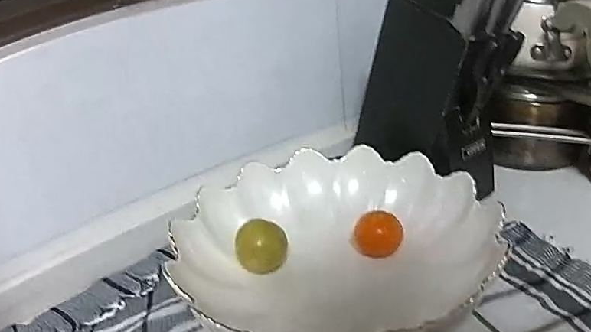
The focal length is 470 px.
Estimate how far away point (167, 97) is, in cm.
43.4
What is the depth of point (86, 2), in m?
0.423
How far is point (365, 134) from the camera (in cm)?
54.9
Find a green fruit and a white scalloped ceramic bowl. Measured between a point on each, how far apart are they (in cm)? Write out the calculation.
Green fruit: at (260, 242), depth: about 41.0 cm
White scalloped ceramic bowl: at (332, 304), depth: about 39.4 cm
Difference in the image plane: about 8.2 cm
Depth difference = 41.0 - 39.4 = 1.6 cm
Total distance = sqrt(difference in the image plane^2 + depth difference^2) = sqrt(8.2^2 + 1.6^2) = 8.4 cm
